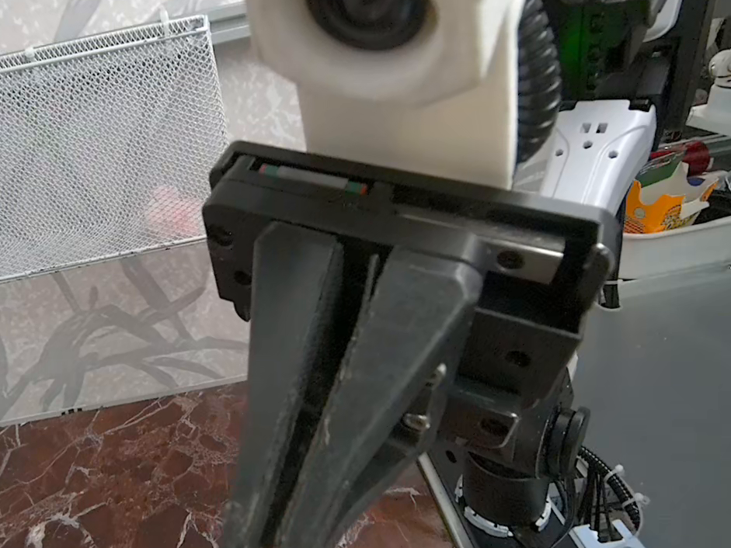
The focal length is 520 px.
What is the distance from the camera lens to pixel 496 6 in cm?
8.9

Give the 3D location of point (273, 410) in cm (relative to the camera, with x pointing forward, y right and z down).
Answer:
(11.0, -2.0, 2.8)

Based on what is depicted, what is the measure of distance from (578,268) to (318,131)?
7.2cm

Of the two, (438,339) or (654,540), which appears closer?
(438,339)

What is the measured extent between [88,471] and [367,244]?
51.7 centimetres

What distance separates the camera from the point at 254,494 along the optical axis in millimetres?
102

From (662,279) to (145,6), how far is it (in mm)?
690

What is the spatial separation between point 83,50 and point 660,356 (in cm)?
66.2

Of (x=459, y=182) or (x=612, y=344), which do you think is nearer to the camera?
(x=459, y=182)

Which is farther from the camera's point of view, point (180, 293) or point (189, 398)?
point (180, 293)

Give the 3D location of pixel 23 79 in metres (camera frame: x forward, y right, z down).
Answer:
(0.468, -0.334, -0.180)

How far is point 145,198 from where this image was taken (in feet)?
1.788

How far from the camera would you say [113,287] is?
2.035ft

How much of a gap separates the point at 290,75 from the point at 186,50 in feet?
1.510

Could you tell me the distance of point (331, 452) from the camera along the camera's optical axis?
0.106 m

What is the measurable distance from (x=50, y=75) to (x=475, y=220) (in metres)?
0.502

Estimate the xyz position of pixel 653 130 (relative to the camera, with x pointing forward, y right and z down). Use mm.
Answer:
(367, 163, -76)

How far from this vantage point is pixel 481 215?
0.139m

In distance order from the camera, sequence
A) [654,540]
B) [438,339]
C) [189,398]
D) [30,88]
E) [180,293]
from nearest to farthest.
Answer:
[438,339], [654,540], [30,88], [189,398], [180,293]

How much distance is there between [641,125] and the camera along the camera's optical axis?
0.341 meters

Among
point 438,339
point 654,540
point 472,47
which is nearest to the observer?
point 472,47

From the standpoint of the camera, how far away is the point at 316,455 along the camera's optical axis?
0.348 ft

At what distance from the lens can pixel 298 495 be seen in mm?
103
